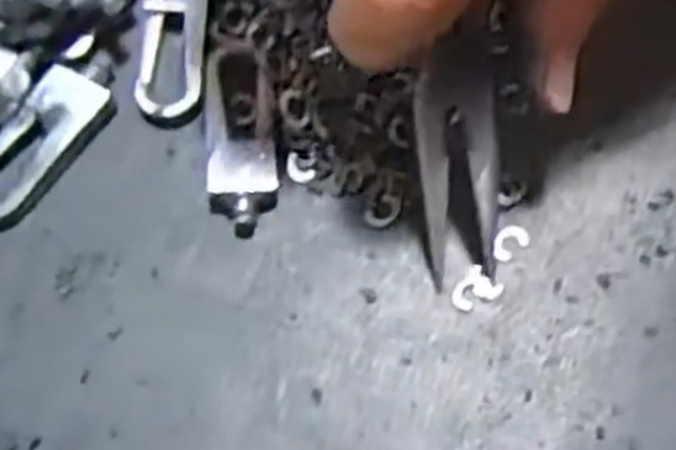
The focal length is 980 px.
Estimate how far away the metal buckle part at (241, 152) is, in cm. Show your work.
Edges: (237, 42), (244, 238)
True size ≈ 4.2 cm
Size in the image = sqrt((244 - 237)^2 + (238 - 42)^2) = 196 px
Depth = focal length * true size / size in the image = 980 * 4.2 / 196 = 21.0 cm
